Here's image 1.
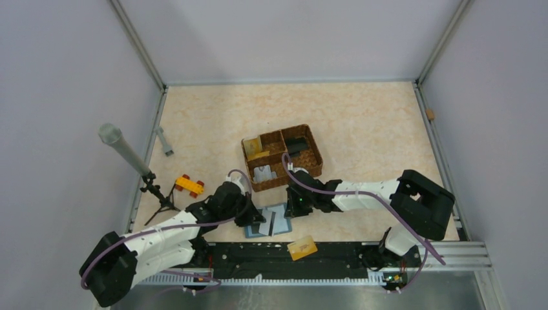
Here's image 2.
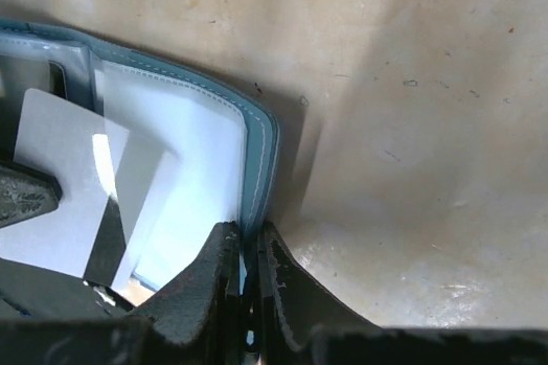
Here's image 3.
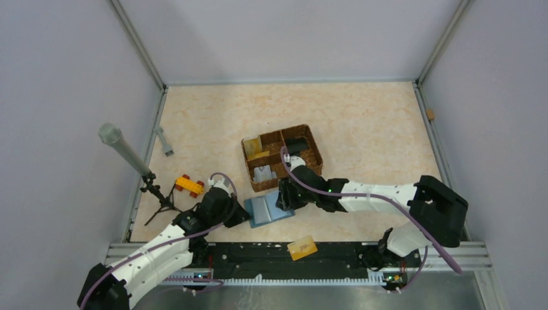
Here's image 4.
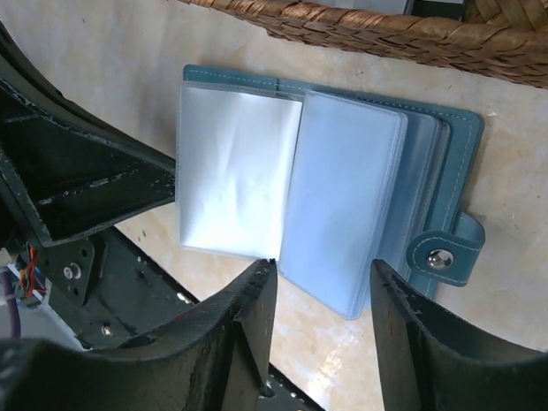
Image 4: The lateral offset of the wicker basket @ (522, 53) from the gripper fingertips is 5.2 cm to the right.
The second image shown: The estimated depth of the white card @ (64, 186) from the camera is 16.8 cm.
